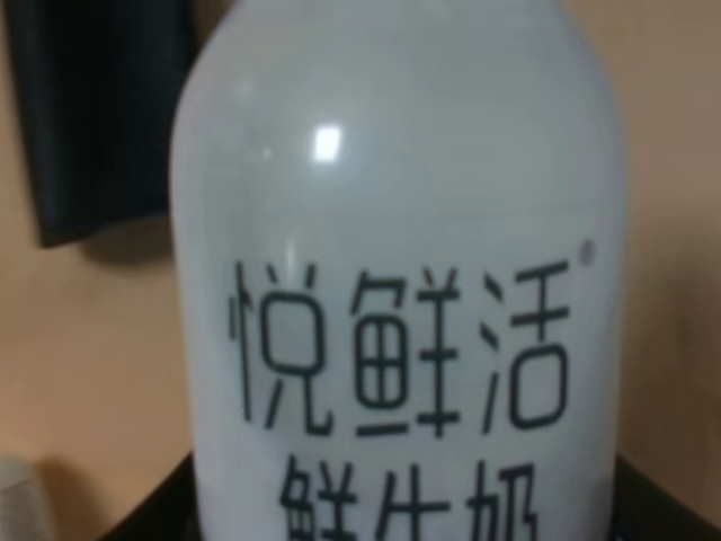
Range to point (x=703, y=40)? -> 30 cm.
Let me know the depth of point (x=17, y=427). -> 28 cm.
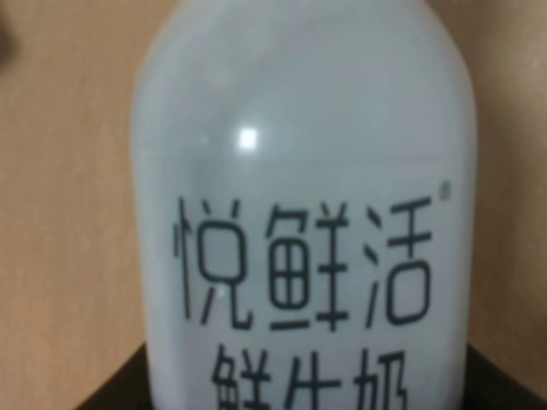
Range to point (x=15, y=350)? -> 17 cm.
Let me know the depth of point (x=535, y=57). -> 15 cm.
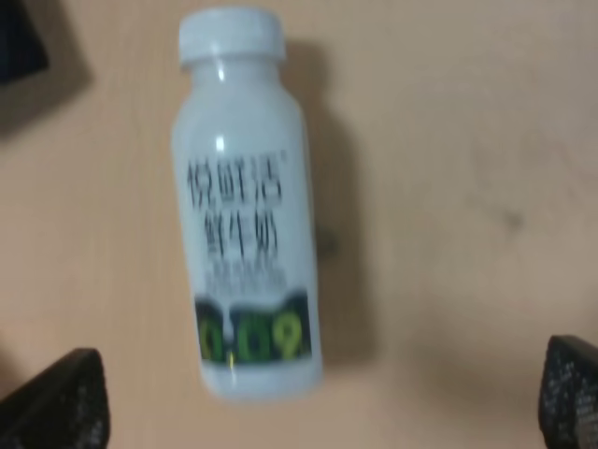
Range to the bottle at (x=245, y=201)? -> 20 cm.
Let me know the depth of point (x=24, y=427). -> 8 cm.
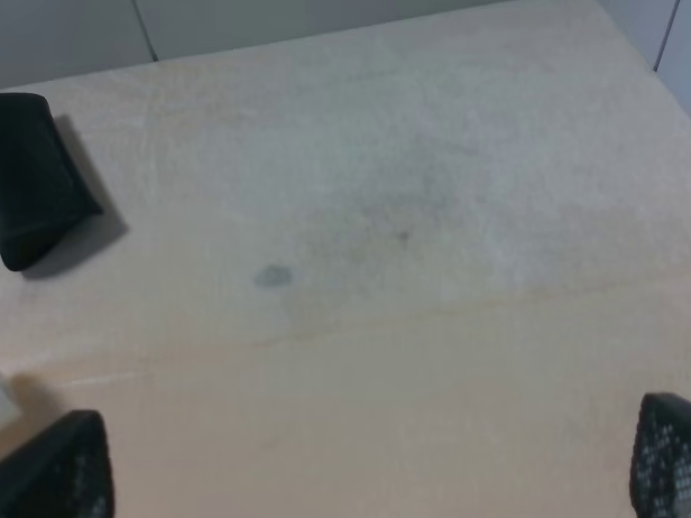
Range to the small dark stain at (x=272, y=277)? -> 47 cm.
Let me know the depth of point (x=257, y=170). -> 54 cm.
